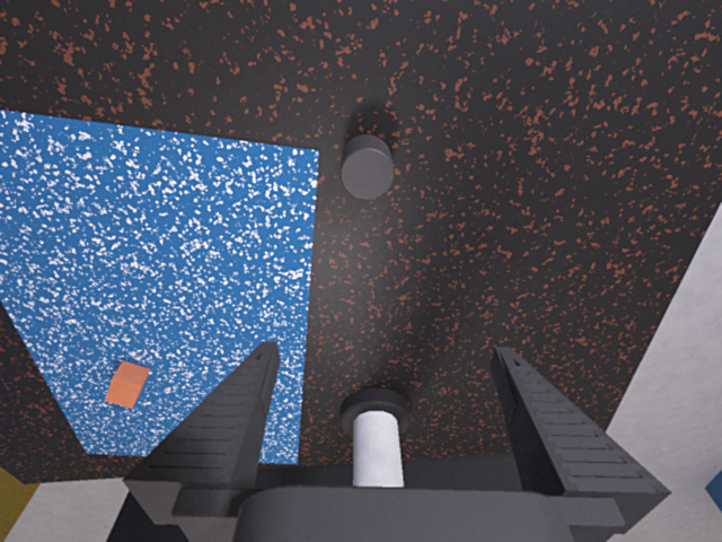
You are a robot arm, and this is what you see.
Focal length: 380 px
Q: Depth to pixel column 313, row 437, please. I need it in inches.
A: 21.2 in.
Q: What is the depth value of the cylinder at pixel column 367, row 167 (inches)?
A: 10.7 in.
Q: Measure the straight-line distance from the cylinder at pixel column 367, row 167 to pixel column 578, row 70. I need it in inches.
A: 6.3 in.
